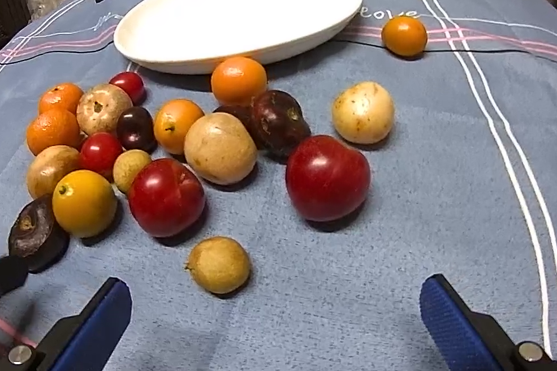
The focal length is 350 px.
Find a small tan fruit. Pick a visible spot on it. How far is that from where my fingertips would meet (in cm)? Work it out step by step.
Where the fingertips would meet: at (280, 276), depth ~ 12.9 cm
Small tan fruit: at (217, 264), depth ~ 14.1 cm
Ahead = object depth - fingertip depth = 14.1 - 12.9 = 1.2 cm
Right of the fingertips ~ -2.6 cm
Down from the fingertips ~ -0.1 cm
Distance = sqrt(ahead**2 + right**2 + down**2) = sqrt(1.2**2 + (-2.6)**2 + (-0.1)**2) = 2.9 cm
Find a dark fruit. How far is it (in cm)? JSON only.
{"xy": [280, 123], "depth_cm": 18.9}
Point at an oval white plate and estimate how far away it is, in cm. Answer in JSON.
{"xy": [270, 13], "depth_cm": 34.4}
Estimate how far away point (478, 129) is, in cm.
20.7
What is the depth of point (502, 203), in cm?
16.5
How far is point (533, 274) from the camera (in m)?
0.134
